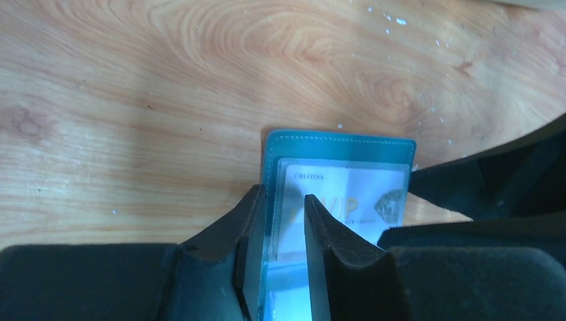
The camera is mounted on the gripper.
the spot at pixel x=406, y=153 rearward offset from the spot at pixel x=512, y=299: 6 inches
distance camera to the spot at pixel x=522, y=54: 10 inches
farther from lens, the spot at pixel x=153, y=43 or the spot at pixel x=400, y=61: the spot at pixel x=400, y=61
